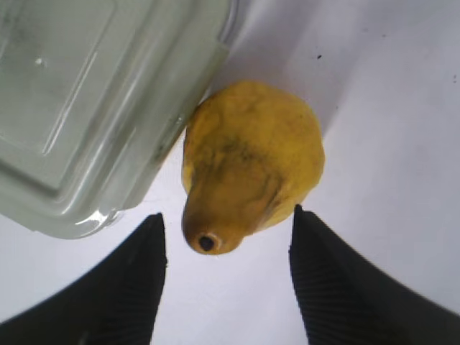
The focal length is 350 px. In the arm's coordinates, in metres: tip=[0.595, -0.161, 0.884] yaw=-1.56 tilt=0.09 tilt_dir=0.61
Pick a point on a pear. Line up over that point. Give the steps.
Pear: at (251, 169)
Going straight down, the gripper lands at: (228, 230)
Gap right in the image ~ 0.009 m
Gap up in the image ~ 0.015 m
Image right, in the arm's axes = (cos(yaw), sin(yaw)) = (cos(-1.56), sin(-1.56)) = (0.011, -1.000)
Image up, in the arm's axes = (-sin(yaw), cos(yaw)) = (1.000, 0.011)
Move = gap right * image right + gap up * image up = 0.009 * (0.011, -1.000) + 0.015 * (1.000, 0.011) = (0.015, -0.009) m
New position = tip + move = (0.595, -0.161) + (0.015, -0.009) = (0.610, -0.170) m
Length of the move = sqrt(0.015**2 + (-0.009)**2) = 0.017 m
Lined up already (within 0.02 m)? 0.017 < 0.02, so yes
